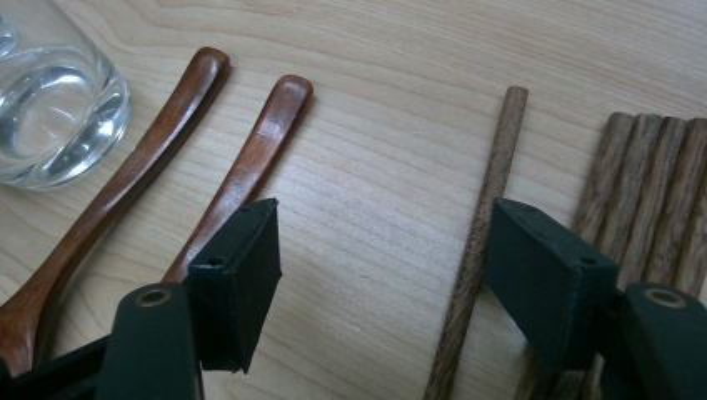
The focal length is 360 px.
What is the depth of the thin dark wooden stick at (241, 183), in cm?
13.9
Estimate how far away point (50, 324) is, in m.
0.123
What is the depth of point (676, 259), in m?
0.101
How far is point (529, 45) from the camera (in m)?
0.138
